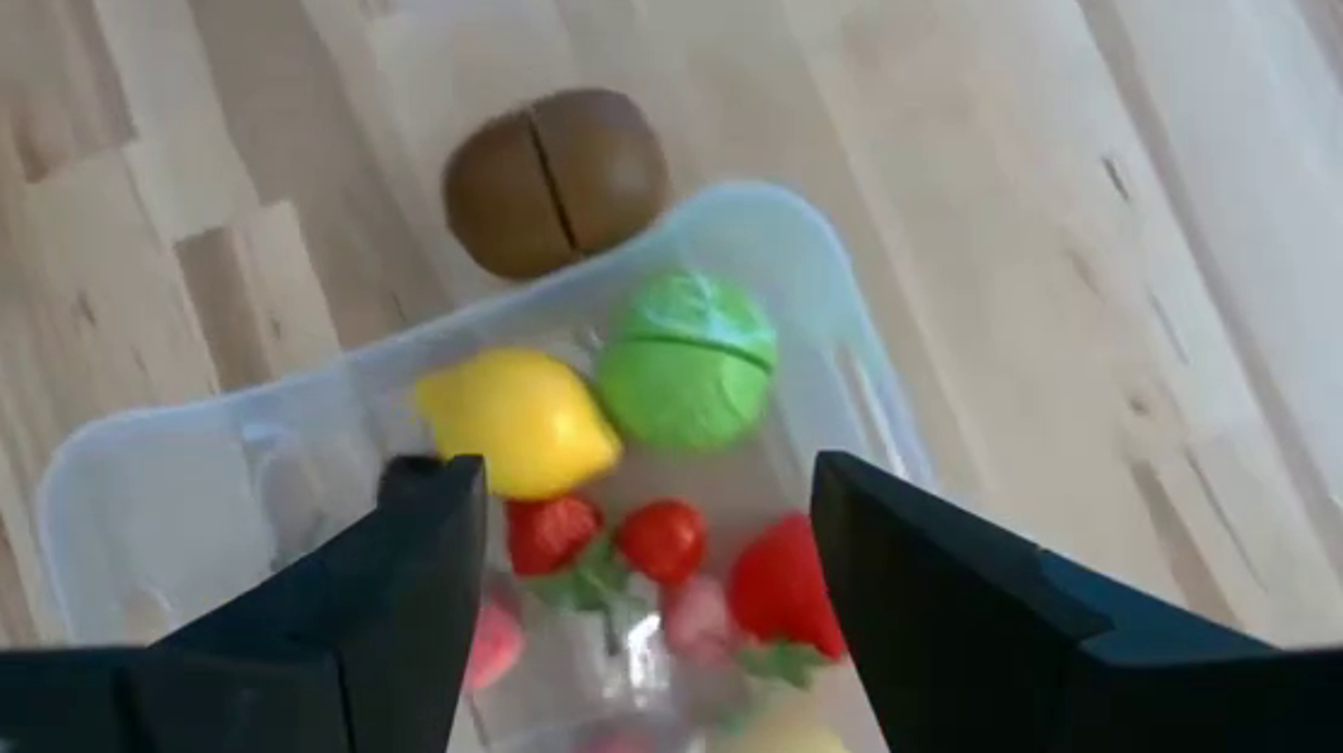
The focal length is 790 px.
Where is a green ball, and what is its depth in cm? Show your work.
Pixel: (689, 360)
Opposite edges: (671, 450), (700, 274)
Size in the image = sqrt((700 - 671)^2 + (450 - 274)^2) = 178 px
Physical size ≈ 4.9 cm
Distance from the camera = focal length * physical size / size in the image = 790 * 4.9 / 178 = 21.7 cm
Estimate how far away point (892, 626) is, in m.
0.083
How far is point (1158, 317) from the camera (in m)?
0.243
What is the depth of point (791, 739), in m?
0.242
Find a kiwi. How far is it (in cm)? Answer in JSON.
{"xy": [551, 177], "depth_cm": 21.7}
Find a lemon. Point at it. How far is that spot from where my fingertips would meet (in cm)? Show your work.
Where the fingertips would meet: at (658, 489), depth ≈ 10.9 cm
Lemon: at (518, 421), depth ≈ 21.5 cm
Forward = object depth - fingertip depth = 21.5 - 10.9 = 10.6 cm
Right of the fingertips ≈ -2.8 cm
Down from the fingertips ≈ 0.0 cm
Straight-line distance = sqrt(forward^2 + right^2 + down^2) = sqrt(10.6^2 + (-2.8)^2 + 0.0^2) = 11.0 cm
